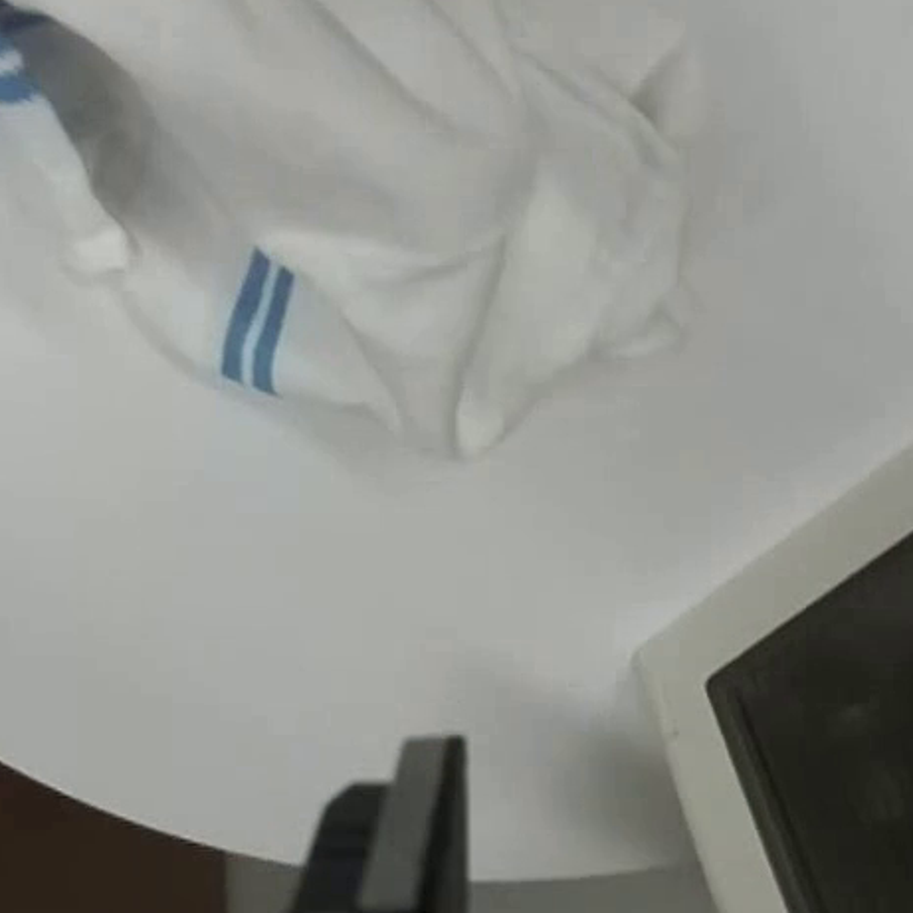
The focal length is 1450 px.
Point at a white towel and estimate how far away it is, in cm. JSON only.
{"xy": [333, 121], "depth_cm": 43.8}
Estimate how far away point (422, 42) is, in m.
0.439
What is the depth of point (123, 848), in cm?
143.3
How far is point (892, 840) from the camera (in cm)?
65.1
